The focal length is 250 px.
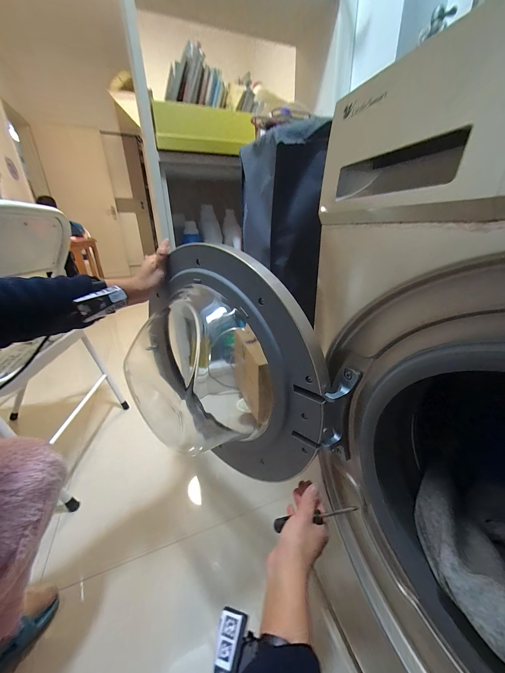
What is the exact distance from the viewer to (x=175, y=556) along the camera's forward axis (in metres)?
0.585

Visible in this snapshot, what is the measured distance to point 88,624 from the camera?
1.613ft

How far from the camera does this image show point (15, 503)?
0.330 meters

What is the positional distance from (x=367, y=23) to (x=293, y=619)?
1391mm

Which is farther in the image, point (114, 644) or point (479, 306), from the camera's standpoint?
point (114, 644)

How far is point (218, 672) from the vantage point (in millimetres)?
242

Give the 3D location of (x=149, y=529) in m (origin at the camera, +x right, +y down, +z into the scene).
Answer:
(-0.256, 0.479, 0.626)

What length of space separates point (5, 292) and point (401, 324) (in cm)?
47.2

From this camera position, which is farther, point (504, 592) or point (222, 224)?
point (222, 224)

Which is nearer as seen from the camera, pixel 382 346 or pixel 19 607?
pixel 382 346

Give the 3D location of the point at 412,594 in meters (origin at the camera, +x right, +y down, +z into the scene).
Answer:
(0.194, 0.315, 0.307)

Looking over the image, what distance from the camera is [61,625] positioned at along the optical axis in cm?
48.5

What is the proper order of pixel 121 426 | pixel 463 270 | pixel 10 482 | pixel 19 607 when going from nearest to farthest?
1. pixel 463 270
2. pixel 10 482
3. pixel 19 607
4. pixel 121 426

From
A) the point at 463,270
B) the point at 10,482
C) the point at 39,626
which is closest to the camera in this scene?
the point at 463,270

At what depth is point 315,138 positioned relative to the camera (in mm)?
530

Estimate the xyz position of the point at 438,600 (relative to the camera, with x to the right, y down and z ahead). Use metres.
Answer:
(0.216, 0.307, 0.292)

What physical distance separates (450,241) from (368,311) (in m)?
0.100

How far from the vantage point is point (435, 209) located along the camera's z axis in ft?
0.638

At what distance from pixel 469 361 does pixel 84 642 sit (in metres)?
0.786

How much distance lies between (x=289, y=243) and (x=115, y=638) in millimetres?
894

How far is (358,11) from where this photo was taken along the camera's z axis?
2.504 feet

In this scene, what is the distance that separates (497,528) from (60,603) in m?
0.773

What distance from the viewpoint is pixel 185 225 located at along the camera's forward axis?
925 millimetres
